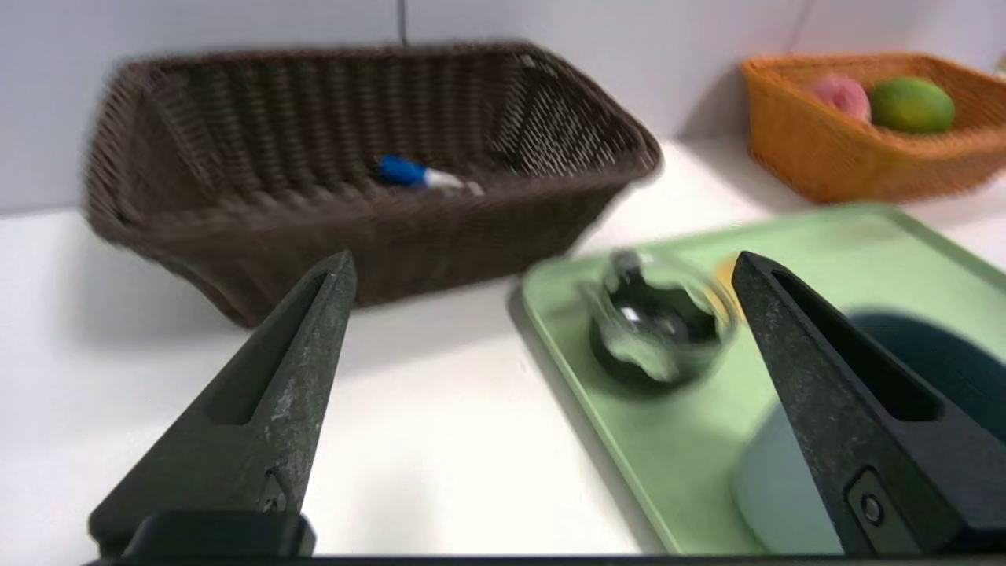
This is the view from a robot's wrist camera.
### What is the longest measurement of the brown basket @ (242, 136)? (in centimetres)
28.1 centimetres.

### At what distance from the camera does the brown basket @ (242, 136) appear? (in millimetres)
360 millimetres.

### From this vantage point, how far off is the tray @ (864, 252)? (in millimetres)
411 millimetres.

